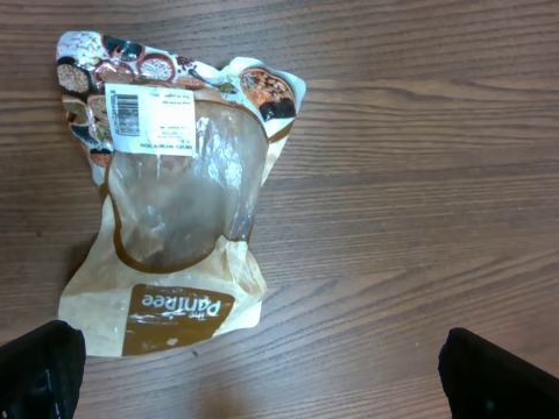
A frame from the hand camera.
Input: Looking at this photo, is the surface at (549,393) farther from the camera than the surface at (262,303)?
[1] No
[2] Yes
Output: 1
Input: how far is it the surface at (262,303) to the surface at (549,393)
[1] 269 millimeters
[2] 388 millimeters
Output: 1
Input: How far does the camera sit from the surface at (36,295)?
[1] 616 millimeters
[2] 933 millimeters
[3] 269 millimeters
[4] 407 millimeters
Output: 3
Input: Not the pixel distance, the real one: how far is the surface at (510,22) from the surface at (409,382)?
[1] 344 millimeters
[2] 690 millimeters
Output: 1
Input: The surface at (28,272) to the surface at (49,33), how far?
[1] 345 millimeters
[2] 166 millimeters
[3] 499 millimeters
[4] 239 millimeters
Output: 2
Input: the surface at (409,382) further from lens than the surface at (49,33)
[1] Yes
[2] No
Output: 1
Input: Is it the case that the surface at (28,272) lies farther from the camera than the surface at (510,22)?
[1] No
[2] Yes
Output: 1
